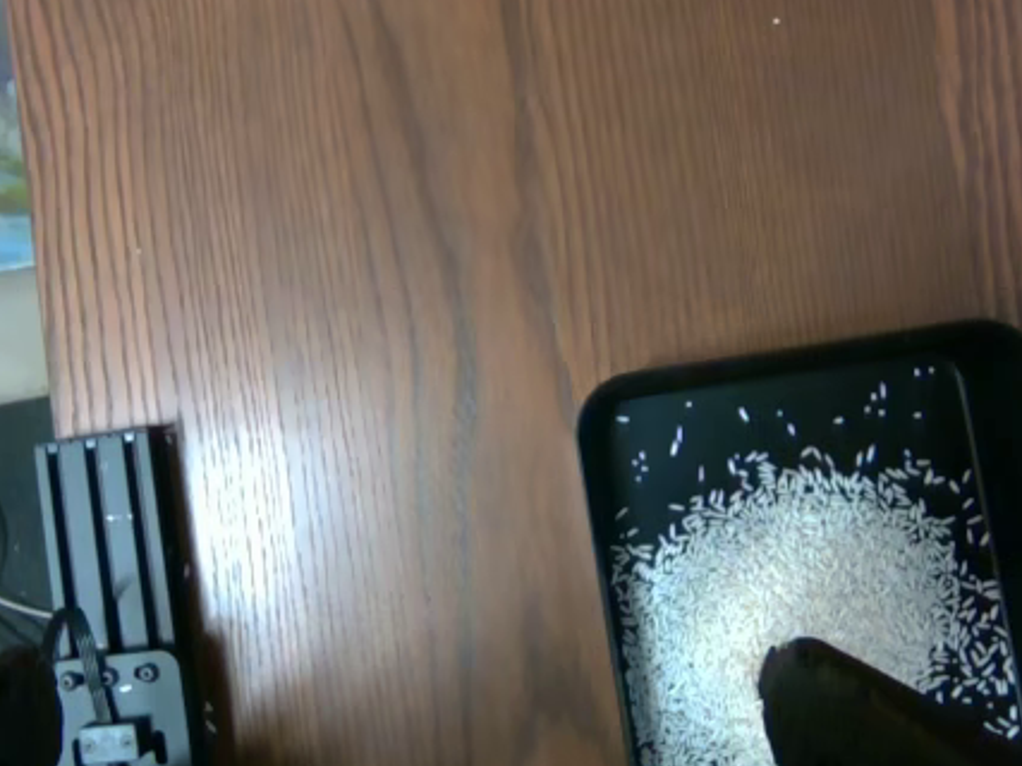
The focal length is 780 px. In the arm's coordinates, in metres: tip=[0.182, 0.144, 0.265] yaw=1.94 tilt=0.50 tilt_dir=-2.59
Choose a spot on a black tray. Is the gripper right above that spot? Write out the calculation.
Black tray: at (999, 432)
Going straight down, the gripper lands at: (461, 503)
Gap right in the image ~ 0.230 m
Gap up in the image ~ 0.037 m
Image right, in the arm's axes = (cos(yaw), sin(yaw)) = (cos(1.94), sin(1.94)) = (-0.361, 0.933)
Image up, in the arm's axes = (-sin(yaw), cos(yaw)) = (-0.933, -0.361)
Move = gap right * image right + gap up * image up = 0.230 * (-0.361, 0.933) + 0.037 * (-0.933, -0.361) = (-0.118, 0.201) m
Goal = tip + move = (0.182, 0.144) + (-0.118, 0.201) = (0.064, 0.345) m
Length of the move = sqrt((-0.118)**2 + 0.201**2) = 0.233 m
Lined up (within 0.02 m)? 0.233 >= 0.02, so no
